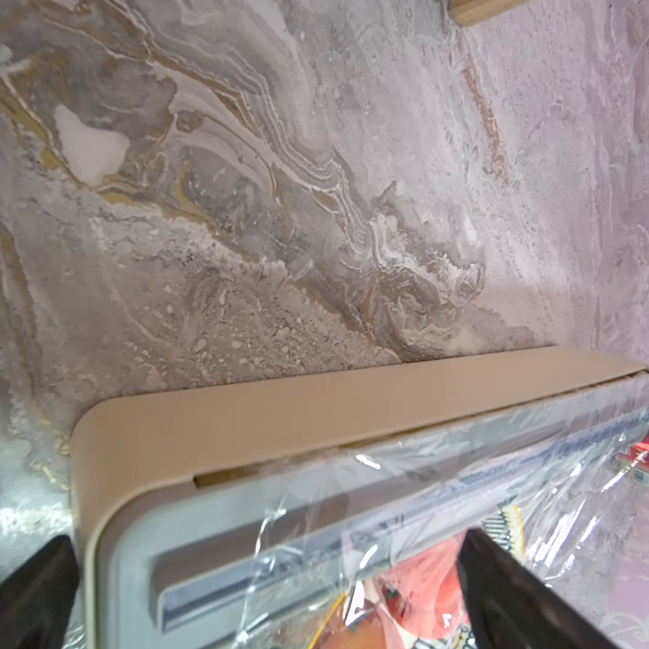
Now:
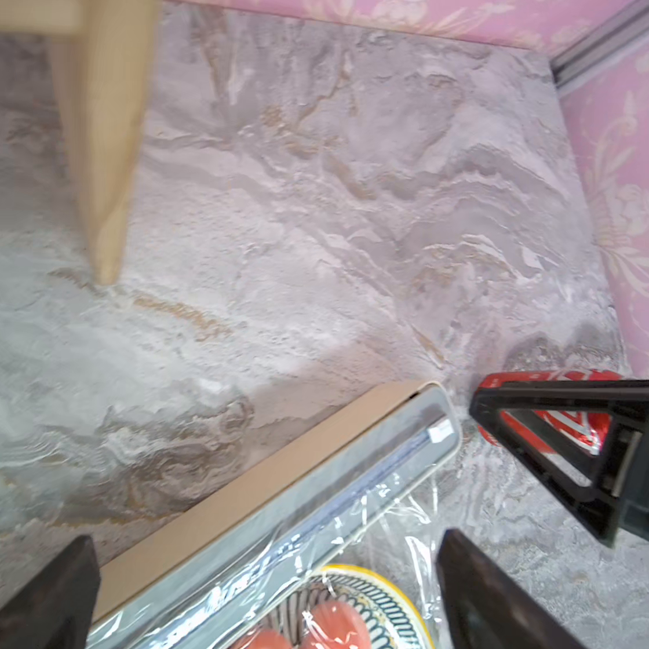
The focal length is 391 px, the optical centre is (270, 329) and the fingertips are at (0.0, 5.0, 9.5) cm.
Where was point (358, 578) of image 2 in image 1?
[507, 526]
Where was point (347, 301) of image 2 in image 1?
[581, 230]
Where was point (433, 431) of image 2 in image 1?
out of view
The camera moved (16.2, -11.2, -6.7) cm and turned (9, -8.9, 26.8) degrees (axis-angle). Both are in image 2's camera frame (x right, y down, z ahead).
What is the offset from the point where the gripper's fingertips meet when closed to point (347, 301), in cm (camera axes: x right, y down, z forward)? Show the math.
In image 1: (581, 230)
Lens distortion: small
With the camera's turn undone = (581, 230) rotated by (-9, 8.9, -26.8) degrees = (595, 131)
Parallax in x = 595 - 347 = 248 px
Pixels from centre = 595 - 270 = 325 px
Depth = (focal length · move right - pixels from centre · move ahead) / parallax = (391 · 16.2 - 325 · (-6.7)) / 248 = (6334.2 - (-2177.5)) / 248 = 8511.7 / 248 = 34.3 cm
Right of the camera ≈ 6.8 cm
Down from the camera ≈ -2.3 cm
Offset = (right, down, depth) - fingertips = (6.8, -2.3, 34.3) - (0.0, 5.0, 9.5) = (6.8, -7.3, 24.8) cm
Between the fingers? no
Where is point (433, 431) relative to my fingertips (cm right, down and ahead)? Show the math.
In image 1: out of view, so can't triangulate
Depth by eye ≈ 26.8 cm
Right of the camera ≈ 11.2 cm
Down from the camera ≈ 6.6 cm
Offset = (right, down, depth) - fingertips = (11.2, 6.6, 26.8) - (0.0, 5.0, 9.5) = (11.2, 1.6, 17.3) cm
Between the fingers? no
